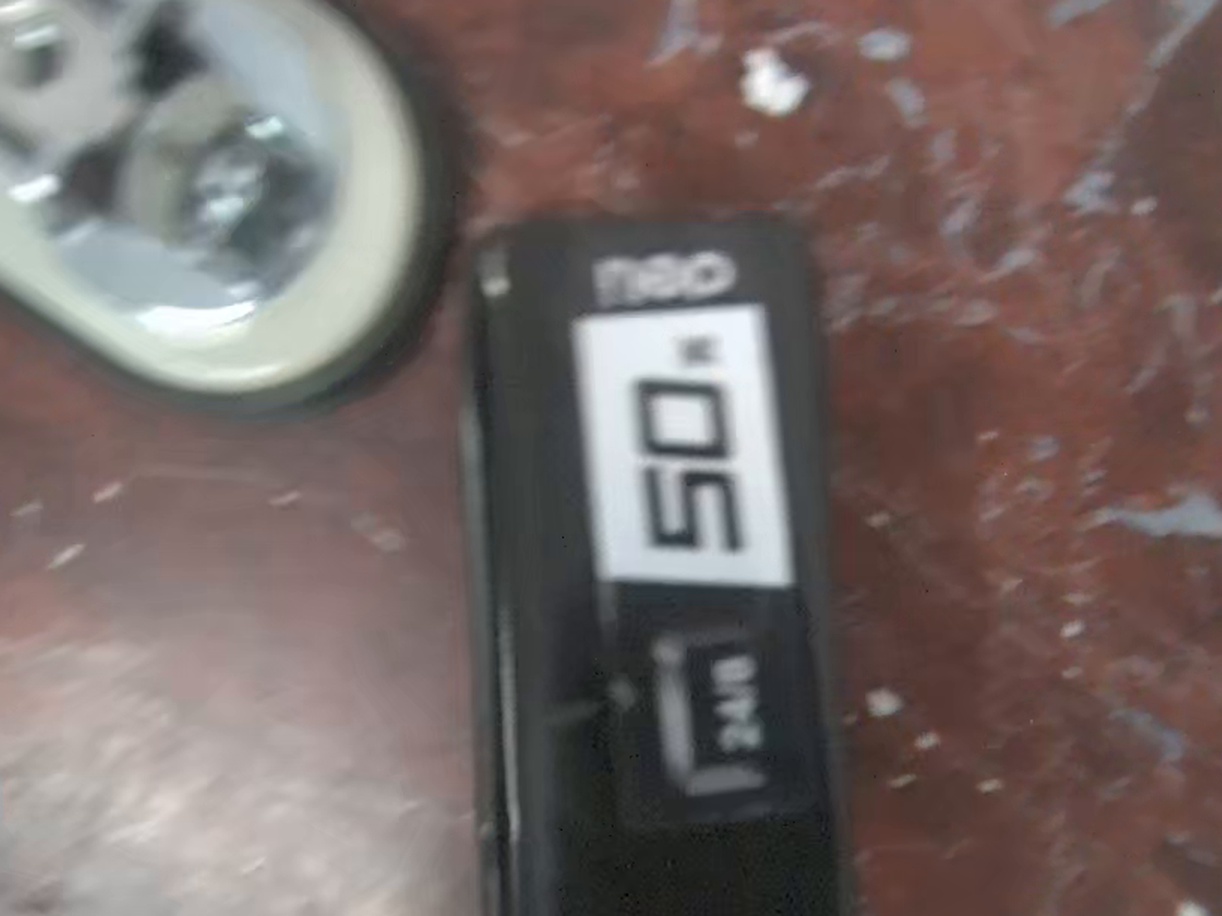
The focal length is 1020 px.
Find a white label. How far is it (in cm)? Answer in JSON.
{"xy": [678, 372], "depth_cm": 8.6}
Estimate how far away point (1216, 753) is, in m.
0.122
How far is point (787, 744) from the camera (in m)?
0.086
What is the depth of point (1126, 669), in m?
0.119
